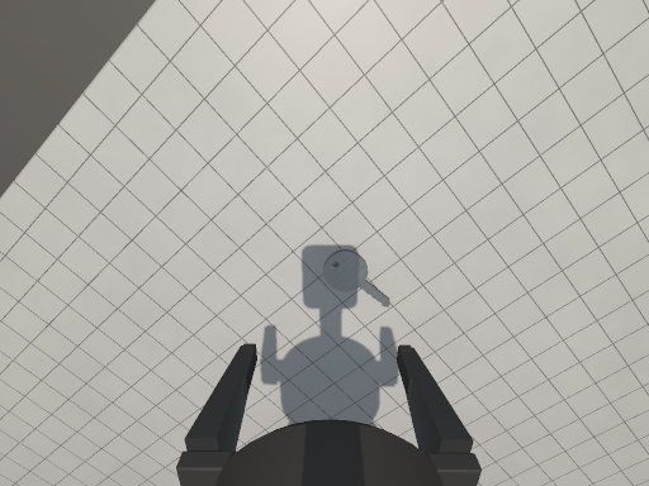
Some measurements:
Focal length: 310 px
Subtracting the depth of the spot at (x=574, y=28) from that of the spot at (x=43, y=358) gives 7.6 cm.
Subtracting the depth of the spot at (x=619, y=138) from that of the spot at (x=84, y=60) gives 63.4 cm.
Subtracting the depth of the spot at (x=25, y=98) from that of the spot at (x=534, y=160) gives -66.3 cm.
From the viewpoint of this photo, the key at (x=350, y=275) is 19.9 cm away.
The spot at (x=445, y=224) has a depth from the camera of 19.1 cm.
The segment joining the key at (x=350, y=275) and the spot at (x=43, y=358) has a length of 23.5 cm.
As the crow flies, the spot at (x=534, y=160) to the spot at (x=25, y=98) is 118.1 cm.
